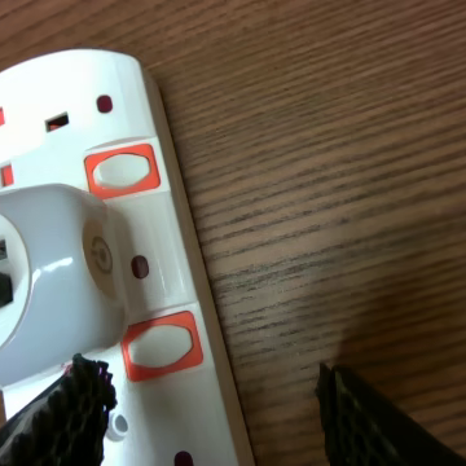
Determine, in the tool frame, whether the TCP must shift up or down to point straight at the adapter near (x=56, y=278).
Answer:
The gripper should go up.
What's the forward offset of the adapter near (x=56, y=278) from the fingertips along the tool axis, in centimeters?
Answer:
0.8 cm.
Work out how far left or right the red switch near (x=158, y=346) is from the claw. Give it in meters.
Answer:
Around 0.018 m left.
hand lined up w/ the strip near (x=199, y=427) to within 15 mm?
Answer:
no
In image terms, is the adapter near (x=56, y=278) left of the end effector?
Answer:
yes
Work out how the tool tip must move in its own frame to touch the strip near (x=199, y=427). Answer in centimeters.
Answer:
Move 0.6 cm left, 2.5 cm down and 1.0 cm forward.
